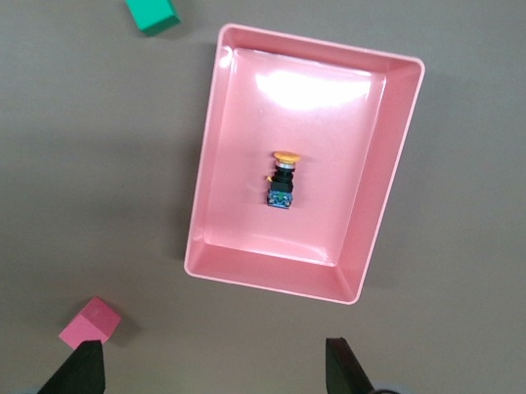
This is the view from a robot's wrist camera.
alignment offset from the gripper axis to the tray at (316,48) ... right by 0.106 m / up by 0.216 m
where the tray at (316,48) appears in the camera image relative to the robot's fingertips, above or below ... above
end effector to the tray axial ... 0.317 m
